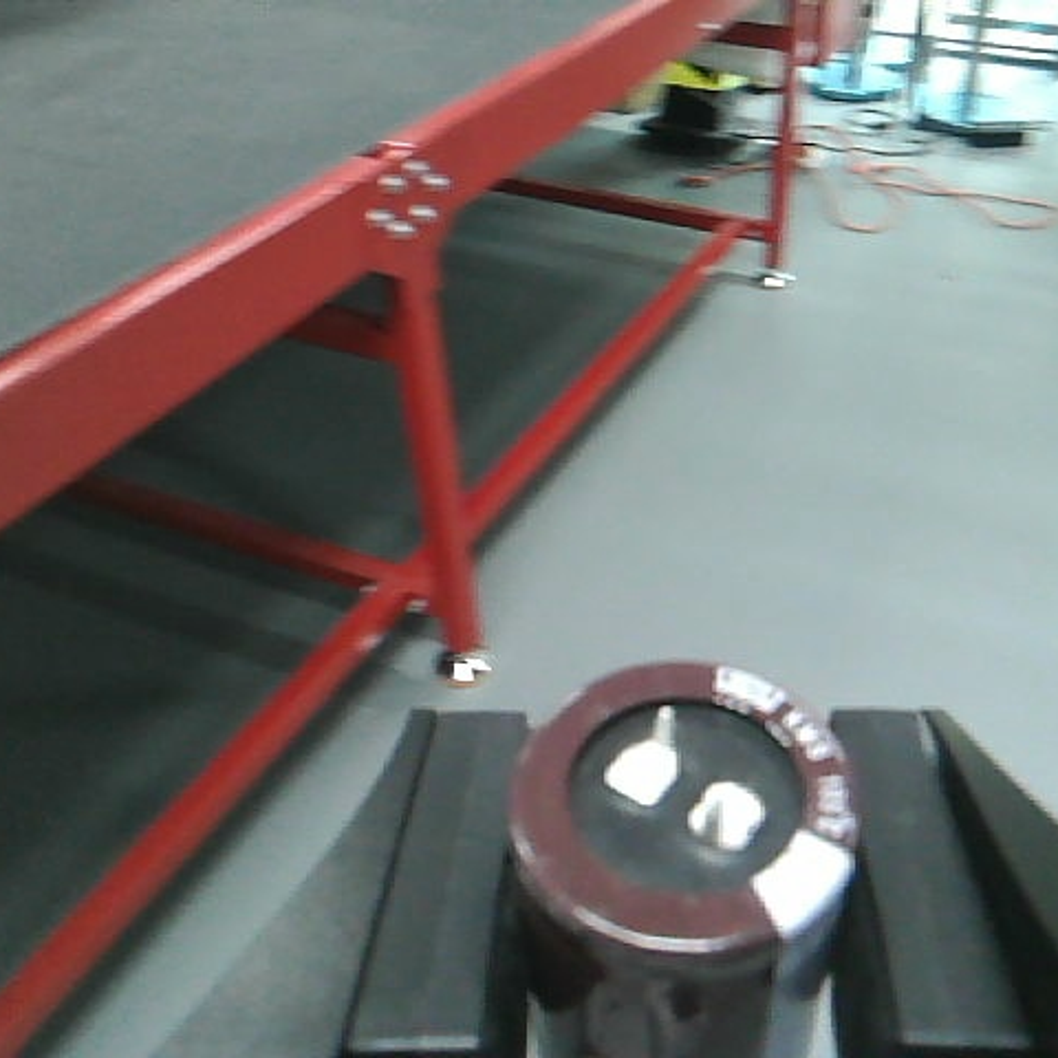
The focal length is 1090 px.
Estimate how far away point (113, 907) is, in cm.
116.9
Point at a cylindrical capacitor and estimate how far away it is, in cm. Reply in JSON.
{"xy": [684, 825], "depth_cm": 10.0}
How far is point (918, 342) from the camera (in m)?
2.331
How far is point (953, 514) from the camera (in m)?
1.870
